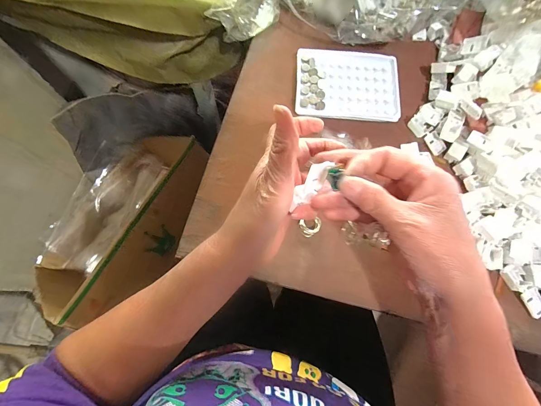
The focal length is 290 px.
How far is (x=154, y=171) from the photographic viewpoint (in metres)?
0.863

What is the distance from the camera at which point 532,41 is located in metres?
0.313

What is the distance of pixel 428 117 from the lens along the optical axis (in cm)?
36.7

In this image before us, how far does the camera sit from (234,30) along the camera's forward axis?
39.6 centimetres

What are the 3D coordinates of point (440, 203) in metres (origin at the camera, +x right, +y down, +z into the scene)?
(0.111, 0.000, 0.186)

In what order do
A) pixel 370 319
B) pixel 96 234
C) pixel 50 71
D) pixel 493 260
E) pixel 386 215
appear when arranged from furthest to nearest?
pixel 50 71
pixel 96 234
pixel 370 319
pixel 493 260
pixel 386 215

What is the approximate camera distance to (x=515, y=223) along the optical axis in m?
0.316

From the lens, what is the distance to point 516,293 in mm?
306

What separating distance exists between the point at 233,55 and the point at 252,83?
0.523ft

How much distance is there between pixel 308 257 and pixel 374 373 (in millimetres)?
312

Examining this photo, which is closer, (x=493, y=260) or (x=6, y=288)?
(x=493, y=260)

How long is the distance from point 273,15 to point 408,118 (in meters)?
0.245

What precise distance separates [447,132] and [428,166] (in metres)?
0.209

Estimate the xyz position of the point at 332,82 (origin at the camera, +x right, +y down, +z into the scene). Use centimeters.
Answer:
(8.0, -15.6, 37.1)

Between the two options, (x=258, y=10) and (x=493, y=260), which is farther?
(x=258, y=10)

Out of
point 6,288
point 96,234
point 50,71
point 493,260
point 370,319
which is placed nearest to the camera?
point 493,260

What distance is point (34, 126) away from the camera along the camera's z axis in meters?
0.658

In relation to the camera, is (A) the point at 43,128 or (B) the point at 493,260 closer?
(B) the point at 493,260

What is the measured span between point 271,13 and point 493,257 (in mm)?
431

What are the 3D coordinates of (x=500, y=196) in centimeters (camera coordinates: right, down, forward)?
(26.6, -0.7, 32.9)

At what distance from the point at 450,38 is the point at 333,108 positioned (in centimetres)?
20.6

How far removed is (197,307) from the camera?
232 mm

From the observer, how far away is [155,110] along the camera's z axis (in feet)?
2.586
